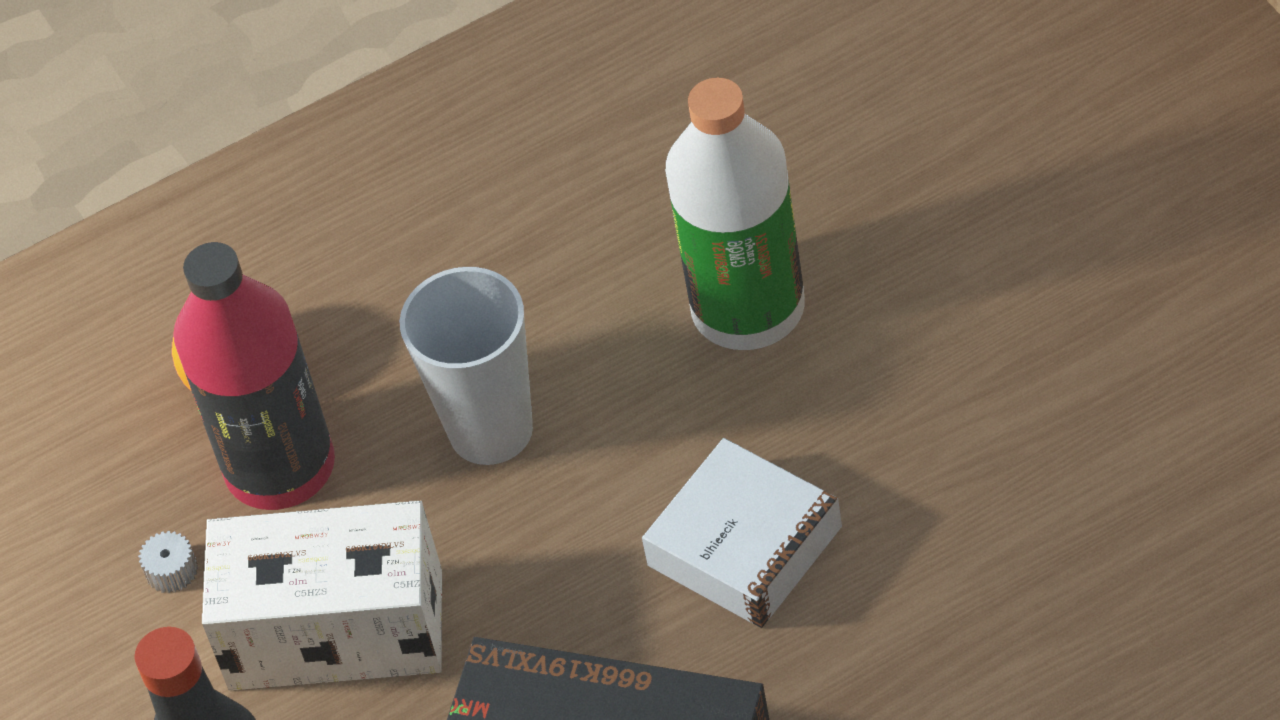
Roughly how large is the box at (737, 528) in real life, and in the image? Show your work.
True span ≈ 8.4 cm
Edges: (676, 495), (808, 568)
Span in the image = √((808 - 676)² + (568 - 495)²) = 151 px
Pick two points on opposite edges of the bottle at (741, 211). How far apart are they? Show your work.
True span ≈ 6.6 cm
Edges: (675, 223), (791, 203)
Span in the image = √((791 - 675)² + (223 - 203)²) = 118 px
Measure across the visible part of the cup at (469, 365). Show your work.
True span ≈ 6.2 cm
Edges: (417, 370), (527, 361)
Span in the image = √((527 - 417)² + (370 - 361)²) = 110 px
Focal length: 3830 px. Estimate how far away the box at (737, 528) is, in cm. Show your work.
Depth = focal length · true span / span in the image = 3830 · 8.4 / 151 = 213.1 cm
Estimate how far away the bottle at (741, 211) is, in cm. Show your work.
Depth = focal length · true span / span in the image = 3830 · 6.6 / 118 = 214.2 cm
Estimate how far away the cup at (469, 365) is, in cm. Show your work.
Depth = focal length · true span / span in the image = 3830 · 6.2 / 110 = 215.9 cm
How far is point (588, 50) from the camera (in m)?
2.38
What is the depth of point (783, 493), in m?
2.13
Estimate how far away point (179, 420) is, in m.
2.25
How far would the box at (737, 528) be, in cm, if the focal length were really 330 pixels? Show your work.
Depth = focal length · true span / span in the image = 330 · 8.4 / 151 = 18.4 cm
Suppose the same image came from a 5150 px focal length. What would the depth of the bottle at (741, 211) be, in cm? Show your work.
Depth = focal length · true span / span in the image = 5150 · 6.6 / 118 = 288.1 cm
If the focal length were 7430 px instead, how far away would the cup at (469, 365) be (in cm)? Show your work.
Depth = focal length · true span / span in the image = 7430 · 6.2 / 110 = 418.8 cm
